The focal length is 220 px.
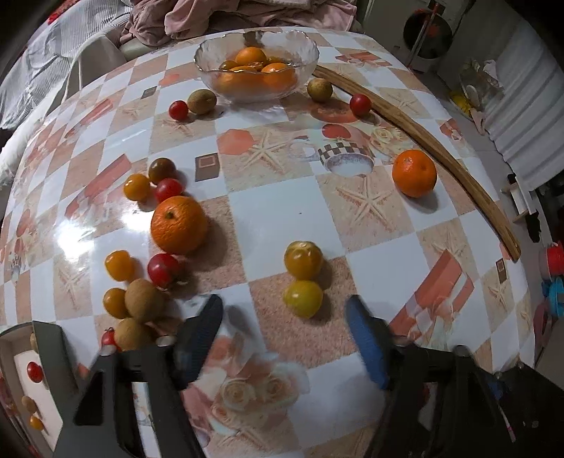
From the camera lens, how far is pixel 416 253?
144 millimetres

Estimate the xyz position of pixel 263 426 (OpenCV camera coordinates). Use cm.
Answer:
(-1.3, 12.0, 10.2)

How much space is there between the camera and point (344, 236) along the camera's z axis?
0.473 feet

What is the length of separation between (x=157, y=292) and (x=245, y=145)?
12.8cm

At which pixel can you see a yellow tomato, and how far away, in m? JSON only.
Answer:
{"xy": [303, 298], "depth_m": 0.113}

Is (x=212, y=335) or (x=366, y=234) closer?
(x=212, y=335)

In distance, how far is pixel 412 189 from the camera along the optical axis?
0.142 metres

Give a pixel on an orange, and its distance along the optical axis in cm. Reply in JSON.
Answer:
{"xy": [178, 224], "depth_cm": 11.0}

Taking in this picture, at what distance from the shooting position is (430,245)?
14.7 centimetres

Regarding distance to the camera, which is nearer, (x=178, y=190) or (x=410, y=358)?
(x=410, y=358)

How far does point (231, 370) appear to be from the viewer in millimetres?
114

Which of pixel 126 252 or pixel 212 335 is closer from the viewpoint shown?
pixel 212 335

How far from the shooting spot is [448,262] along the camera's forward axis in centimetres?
14.3

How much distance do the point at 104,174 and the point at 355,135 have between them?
9.54 inches

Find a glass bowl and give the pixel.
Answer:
[257,76]

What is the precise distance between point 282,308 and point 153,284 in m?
0.081

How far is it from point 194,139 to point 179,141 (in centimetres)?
1.5

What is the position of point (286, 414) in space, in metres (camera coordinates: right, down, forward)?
(0.001, 0.110, 0.106)

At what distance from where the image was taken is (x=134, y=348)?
95mm

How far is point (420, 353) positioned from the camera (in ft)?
0.209

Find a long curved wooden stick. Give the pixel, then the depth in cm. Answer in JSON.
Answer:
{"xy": [433, 141], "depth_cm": 17.1}
